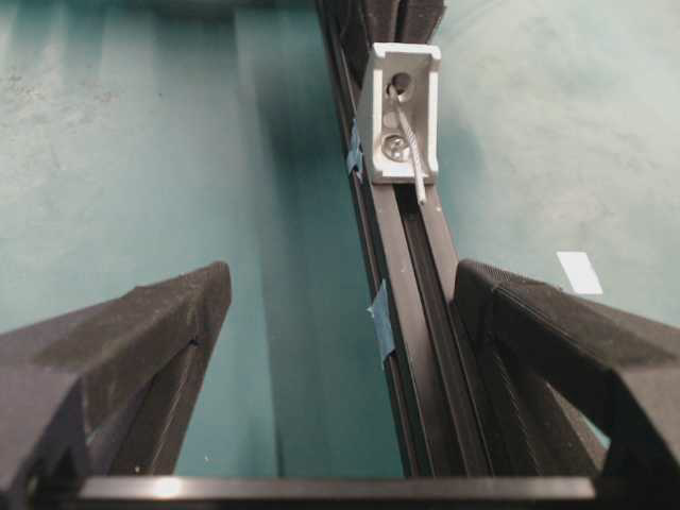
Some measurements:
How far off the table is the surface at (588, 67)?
0.0 centimetres

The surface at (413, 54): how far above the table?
6.3 centimetres

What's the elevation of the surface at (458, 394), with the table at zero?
3.6 centimetres

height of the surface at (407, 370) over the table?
3.4 centimetres

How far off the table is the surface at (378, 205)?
3.6 centimetres

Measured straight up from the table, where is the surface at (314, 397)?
0.0 centimetres

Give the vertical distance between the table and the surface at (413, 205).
3.4 centimetres

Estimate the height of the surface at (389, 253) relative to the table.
3.7 centimetres

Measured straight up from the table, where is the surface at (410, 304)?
3.7 centimetres

